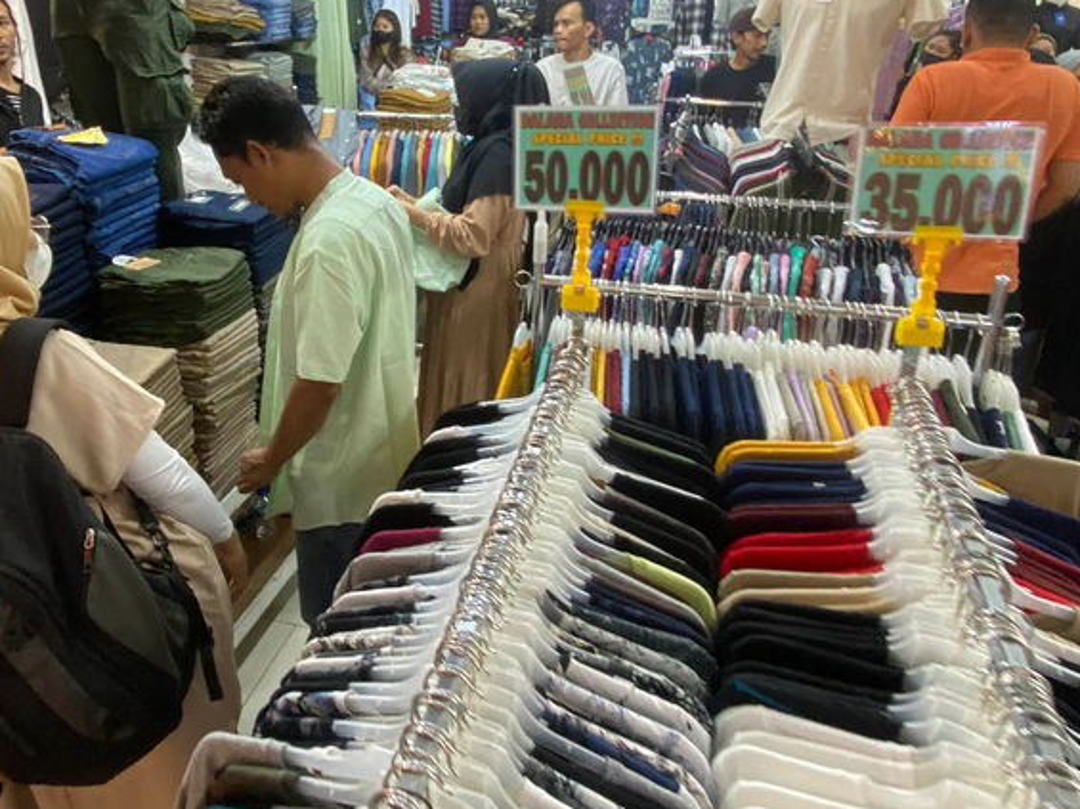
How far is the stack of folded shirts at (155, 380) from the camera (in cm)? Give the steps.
Opposite edges: (103, 341), (193, 461)
Actual size ≈ 42.9 cm
Size in the image = √((193 - 103)² + (461 - 341)²) = 150 px
Focal length ≈ 890 px
Distance = focal length · actual size / size in the image = 890 · 42.9 / 150 = 254.5 cm
